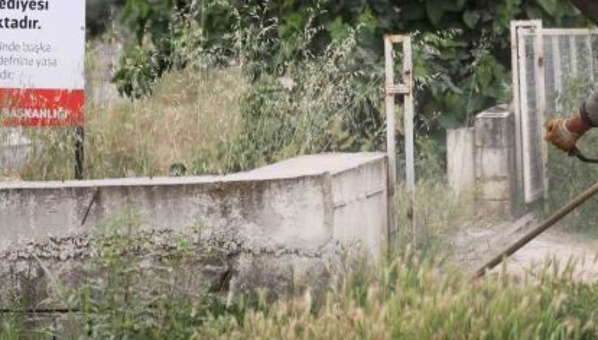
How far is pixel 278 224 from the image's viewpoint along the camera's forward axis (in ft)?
44.2

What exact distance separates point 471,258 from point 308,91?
1326mm

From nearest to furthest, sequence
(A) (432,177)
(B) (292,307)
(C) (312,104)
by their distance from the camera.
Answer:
(B) (292,307) → (C) (312,104) → (A) (432,177)

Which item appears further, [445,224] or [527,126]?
[527,126]

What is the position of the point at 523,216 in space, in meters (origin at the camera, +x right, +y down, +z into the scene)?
(1.60, 0.33, 22.73)

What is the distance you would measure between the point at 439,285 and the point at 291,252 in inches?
37.6

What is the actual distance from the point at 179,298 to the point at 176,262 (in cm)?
20

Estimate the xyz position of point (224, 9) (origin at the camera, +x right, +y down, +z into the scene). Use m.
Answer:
(-0.57, -1.24, 24.62)

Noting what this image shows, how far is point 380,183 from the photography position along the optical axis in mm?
15477

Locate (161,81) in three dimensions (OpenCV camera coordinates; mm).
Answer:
(-891, -569, 20608)

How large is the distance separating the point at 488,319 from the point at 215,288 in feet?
5.57

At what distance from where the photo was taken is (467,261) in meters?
16.9

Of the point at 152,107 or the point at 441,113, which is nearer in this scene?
the point at 152,107

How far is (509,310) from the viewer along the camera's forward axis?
40.1 ft

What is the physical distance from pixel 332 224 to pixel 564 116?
35.4 feet

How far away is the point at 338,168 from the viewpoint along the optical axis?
14235 millimetres

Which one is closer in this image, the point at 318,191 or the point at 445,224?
the point at 318,191

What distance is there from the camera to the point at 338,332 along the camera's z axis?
12.1 metres

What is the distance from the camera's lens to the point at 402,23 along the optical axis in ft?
79.3

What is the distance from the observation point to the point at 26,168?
53.4ft

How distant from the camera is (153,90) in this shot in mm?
20703

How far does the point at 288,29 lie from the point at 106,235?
407 inches

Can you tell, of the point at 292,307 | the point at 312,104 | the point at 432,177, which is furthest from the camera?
the point at 432,177
